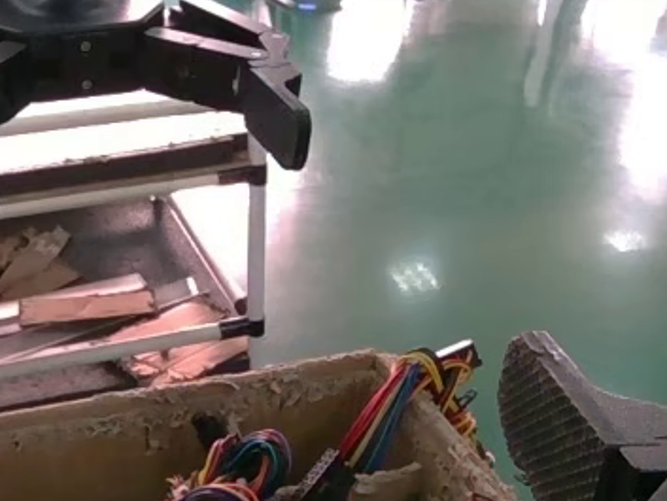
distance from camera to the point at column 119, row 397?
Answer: Around 44.7 centimeters
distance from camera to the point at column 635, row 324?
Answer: Around 225.6 centimeters
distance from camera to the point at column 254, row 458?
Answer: Around 41.8 centimeters
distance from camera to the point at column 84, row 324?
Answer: Around 148.4 centimeters
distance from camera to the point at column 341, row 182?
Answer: Around 294.4 centimeters
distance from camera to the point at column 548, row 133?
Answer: Around 338.6 centimeters
